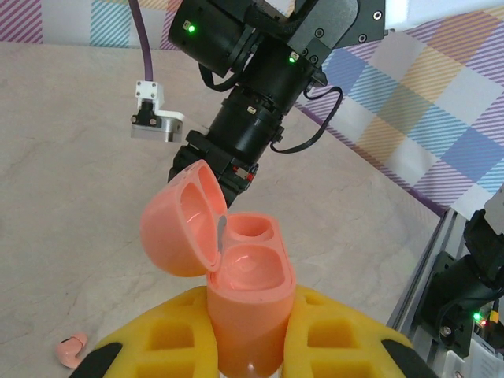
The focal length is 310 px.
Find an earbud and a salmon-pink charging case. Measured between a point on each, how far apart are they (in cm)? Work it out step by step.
Earbud: pixel (68, 348), depth ≈ 22.6 cm
Salmon-pink charging case: pixel (191, 238), depth ≈ 6.4 cm
Offset in the image plane ≈ 16.1 cm
Depth offset = 22.6 − 6.4 = 16.2 cm
Straight-line distance = √(offset in the image plane² + depth offset²) = √(16.1² + 16.2²) = 22.8 cm
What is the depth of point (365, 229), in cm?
51.2
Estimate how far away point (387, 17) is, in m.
0.23
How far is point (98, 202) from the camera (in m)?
0.35
